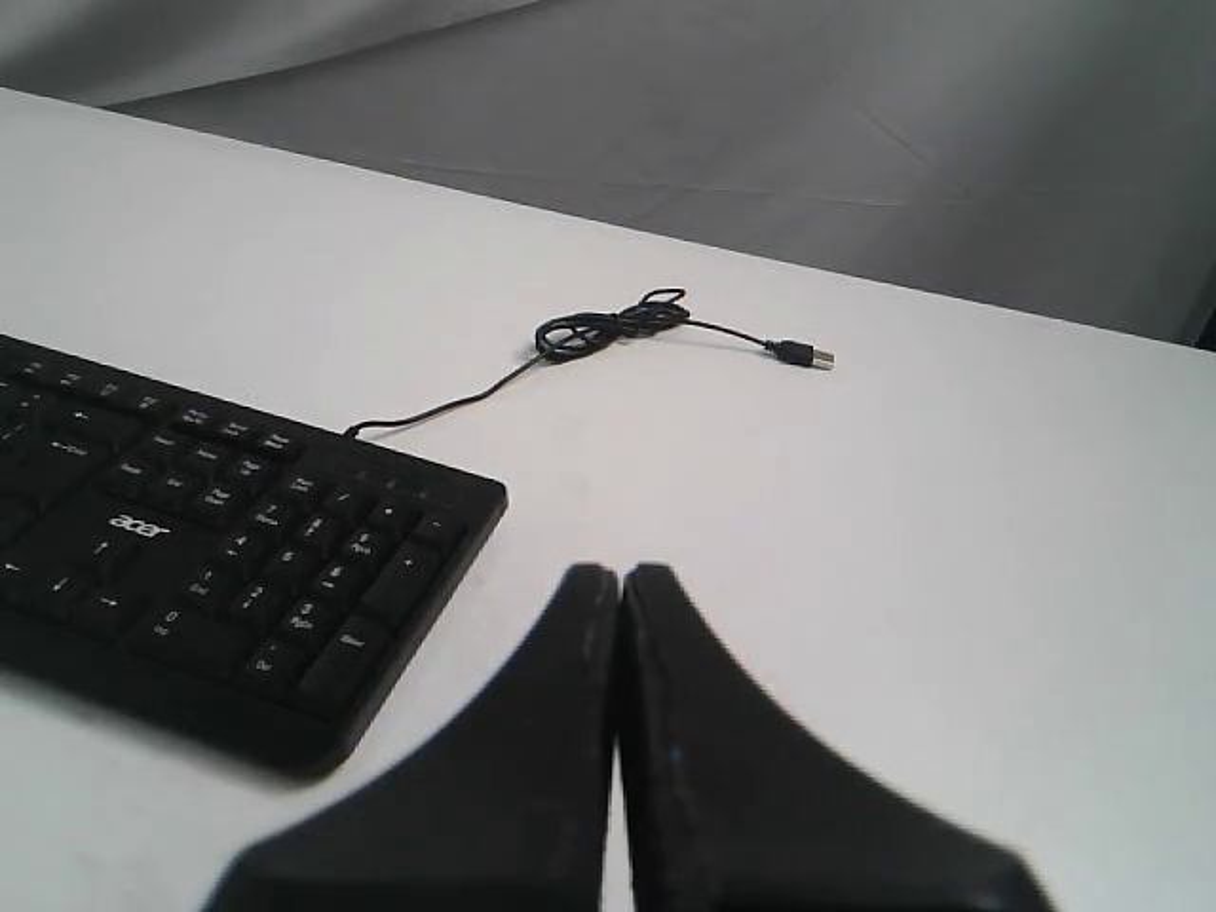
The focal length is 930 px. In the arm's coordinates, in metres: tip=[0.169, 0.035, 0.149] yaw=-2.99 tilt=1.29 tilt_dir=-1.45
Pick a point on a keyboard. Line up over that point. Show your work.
Keyboard: pixel (209, 551)
Going straight down, the gripper lands: below the image
Error right in the image ≈ -0.120 m
Error up in the image ≈ 0.160 m
Image right, in the arm's axes = (cos(yaw), sin(yaw)) = (cos(-2.99), sin(-2.99)) = (-0.989, -0.151)
Image up, in the arm's axes = (-sin(yaw), cos(yaw)) = (0.151, -0.989)
Move = error right × image right + error up × image up = -0.120 × (-0.989, -0.151) + 0.160 × (0.151, -0.989) = (0.143, -0.140) m
Target = tip + move = (0.169, 0.035) + (0.143, -0.140) = (0.312, -0.105) m
Length of the move = √(0.143² + (-0.140)²) = 0.200 m
Lined up already (within 0.02 m)? 0.200 ≥ 0.02, so no
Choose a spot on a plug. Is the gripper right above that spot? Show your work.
Plug: pixel (802, 356)
Going straight down, the gripper lands: below the image
Error right in the image ≈ 0.134 m
Error up in the image ≈ 0.369 m
Image right, in the arm's axes = (cos(yaw), sin(yaw)) = (cos(-2.99), sin(-2.99)) = (-0.989, -0.151)
Image up, in the arm's axes = (-sin(yaw), cos(yaw)) = (0.151, -0.989)
Move = error right × image right + error up × image up = 0.134 × (-0.989, -0.151) + 0.369 × (0.151, -0.989) = (-0.077, -0.385) m
Target = tip + move = (0.169, 0.035) + (-0.077, -0.385) = (0.092, -0.350) m
Length of the move = √((-0.077)² + (-0.385)²) = 0.393 m
Lined up (within 0.02 m)? 0.393 ≥ 0.02, so no
